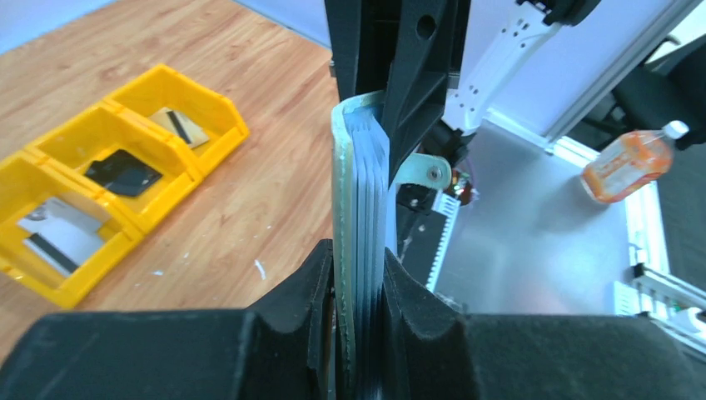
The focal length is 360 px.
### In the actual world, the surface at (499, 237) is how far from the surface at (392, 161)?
approximately 57.8cm

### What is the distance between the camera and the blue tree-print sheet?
There isn't a blue tree-print sheet in this view.

